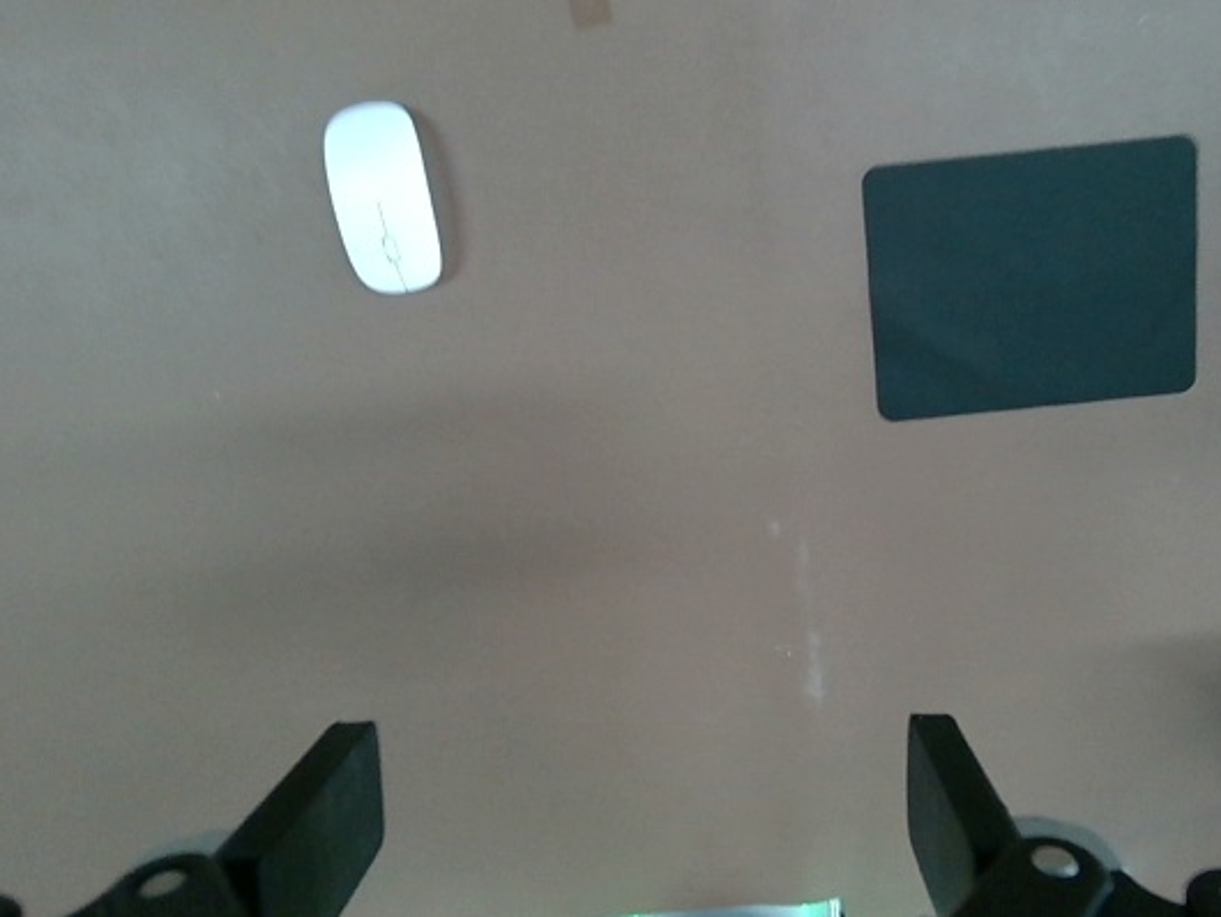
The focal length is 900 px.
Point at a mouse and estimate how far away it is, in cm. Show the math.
Position in the image: (383, 226)
Edges: (361, 103), (401, 293)
Size in pixels = sqrt((401 - 361)^2 + (293 - 103)^2) = 194 px
Physical size ≈ 11.6 cm
Distance from the camera = focal length * physical size / size in pixels = 900 * 11.6 / 194 = 53.8 cm
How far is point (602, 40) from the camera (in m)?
0.535
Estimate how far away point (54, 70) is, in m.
0.541
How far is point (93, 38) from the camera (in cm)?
53.6
